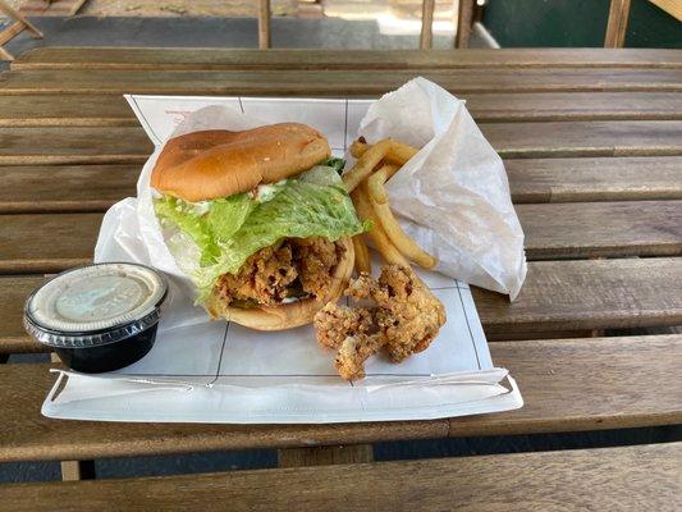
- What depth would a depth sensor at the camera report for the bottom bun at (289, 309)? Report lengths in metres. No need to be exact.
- Approximately 0.61 m
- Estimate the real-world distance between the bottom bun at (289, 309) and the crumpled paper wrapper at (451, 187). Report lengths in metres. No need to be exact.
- Approximately 0.15 m
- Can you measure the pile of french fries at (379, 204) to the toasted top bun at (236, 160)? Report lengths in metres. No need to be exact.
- Approximately 0.10 m
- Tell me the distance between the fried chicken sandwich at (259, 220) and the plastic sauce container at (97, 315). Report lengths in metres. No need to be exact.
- Approximately 0.11 m
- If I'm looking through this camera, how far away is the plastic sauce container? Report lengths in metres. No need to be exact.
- Approximately 0.57 m
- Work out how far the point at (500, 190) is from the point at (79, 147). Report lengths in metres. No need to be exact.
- Approximately 0.36 m
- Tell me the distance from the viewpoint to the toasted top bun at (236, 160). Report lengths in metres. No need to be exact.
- Approximately 0.60 m
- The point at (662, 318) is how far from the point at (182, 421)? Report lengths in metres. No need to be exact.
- Approximately 0.30 m
